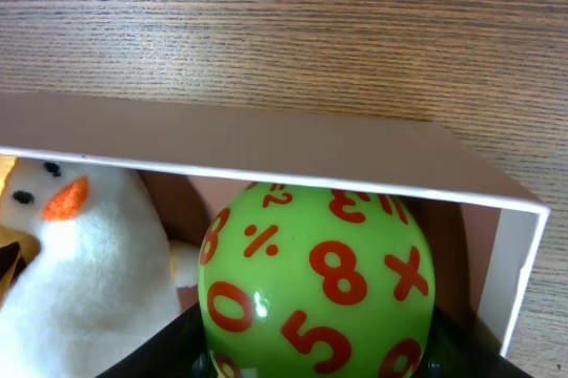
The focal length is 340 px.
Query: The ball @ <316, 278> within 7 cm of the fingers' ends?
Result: yes
